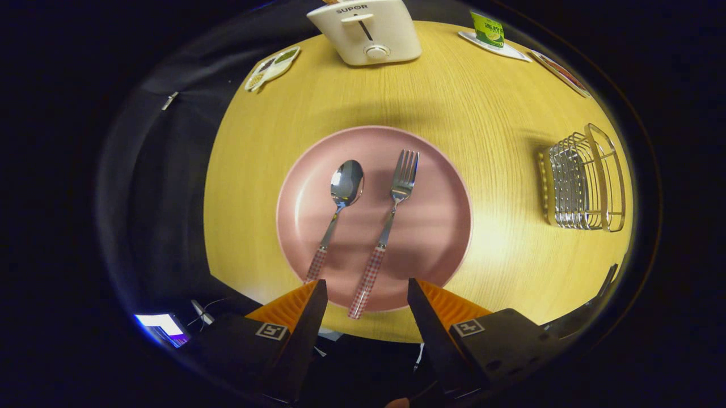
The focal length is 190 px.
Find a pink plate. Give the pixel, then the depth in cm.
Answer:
(437, 227), 17.2 cm

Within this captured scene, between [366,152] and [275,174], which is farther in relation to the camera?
[275,174]

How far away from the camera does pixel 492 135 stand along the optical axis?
0.160m

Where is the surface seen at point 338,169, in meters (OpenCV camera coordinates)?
(-0.032, -0.053, 0.200)

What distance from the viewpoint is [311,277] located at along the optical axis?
0.184 meters

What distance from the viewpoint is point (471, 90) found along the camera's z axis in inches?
6.48

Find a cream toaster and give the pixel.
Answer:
[366,30]

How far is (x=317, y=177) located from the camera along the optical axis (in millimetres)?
212

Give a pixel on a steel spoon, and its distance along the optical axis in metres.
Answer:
(341, 203), 0.201 metres

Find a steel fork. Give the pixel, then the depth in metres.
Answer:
[391,209], 0.189 metres

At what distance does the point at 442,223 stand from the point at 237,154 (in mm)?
381

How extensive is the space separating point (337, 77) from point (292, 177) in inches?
8.41

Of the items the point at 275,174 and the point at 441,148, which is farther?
the point at 275,174

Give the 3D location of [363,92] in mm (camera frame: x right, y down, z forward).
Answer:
(-5, -193, 211)

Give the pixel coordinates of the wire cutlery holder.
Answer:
[584, 181]

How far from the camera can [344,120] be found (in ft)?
0.712

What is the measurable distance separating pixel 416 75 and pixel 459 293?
32.4cm

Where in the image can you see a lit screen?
(161, 326)

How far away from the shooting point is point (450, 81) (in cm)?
17.3

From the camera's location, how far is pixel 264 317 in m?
0.079

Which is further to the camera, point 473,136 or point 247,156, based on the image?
point 247,156

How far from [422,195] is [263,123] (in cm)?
31.5

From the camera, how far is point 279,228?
20.4 centimetres
